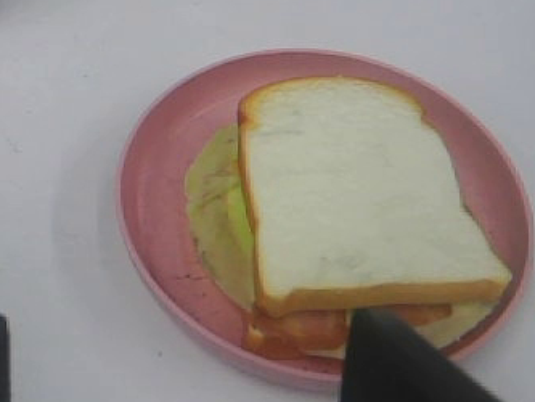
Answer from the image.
Does reaching the sandwich mean moving the hand left or right?
Right.

How far is it from the fingertips to the pink plate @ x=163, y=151? A rough figure will do. Don't use digits.
Thirty-three centimetres.

Along the direction of approach, how far does the sandwich lie ahead of the tips? A rough figure will do. Don't use digits.
Twenty-three centimetres.

